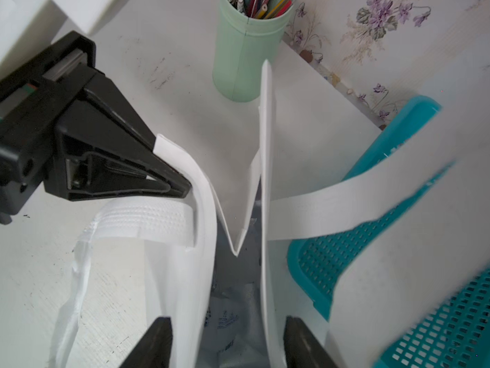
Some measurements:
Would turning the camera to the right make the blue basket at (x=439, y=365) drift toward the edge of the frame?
no

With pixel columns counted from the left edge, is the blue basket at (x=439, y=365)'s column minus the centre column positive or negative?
positive

